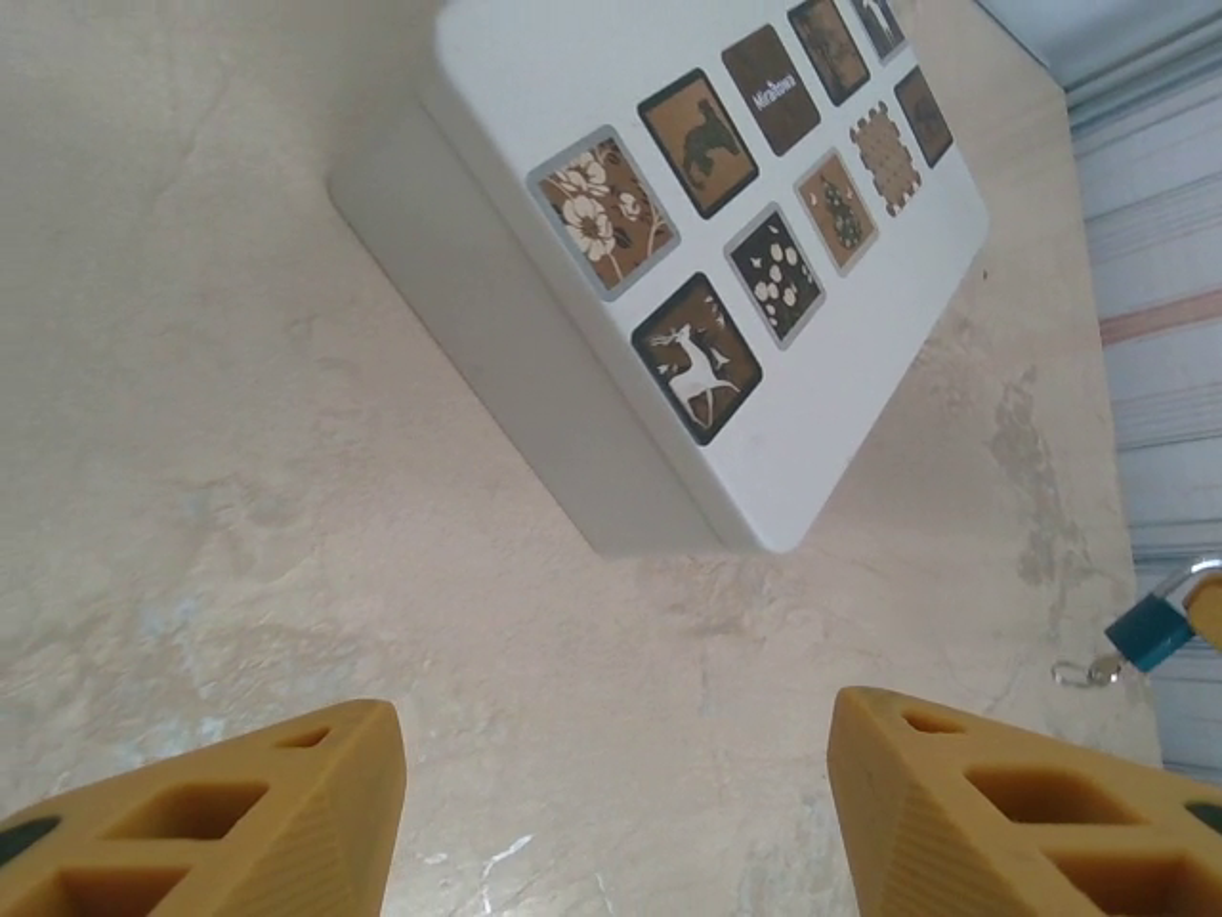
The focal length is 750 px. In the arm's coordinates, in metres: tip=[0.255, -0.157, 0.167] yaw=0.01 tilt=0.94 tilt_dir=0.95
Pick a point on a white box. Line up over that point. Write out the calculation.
White box: pixel (694, 425)
Going straight down, the gripper lands at: (269, 677)
Gap right in the picture ≈ 0.082 m
Gap up in the picture ≈ 0.070 m
Picture right, in the arm's axes = (cos(yaw), sin(yaw)) = (cos(0.01), sin(0.01)) = (1.000, 0.010)
Picture up, in the arm's axes = (-sin(yaw), cos(yaw)) = (-0.010, 1.000)
Move = gap right × picture right + gap up × picture up = 0.082 × (1.000, 0.010) + 0.070 × (-0.010, 1.000) = (0.081, 0.071) m
Goal = tip + move = (0.255, -0.157) + (0.081, 0.071) = (0.336, -0.086) m
Distance to move = √(0.081² + 0.071²) = 0.108 m
Lined up to begin with (within 0.02 m)? 0.108 ≥ 0.02, so no
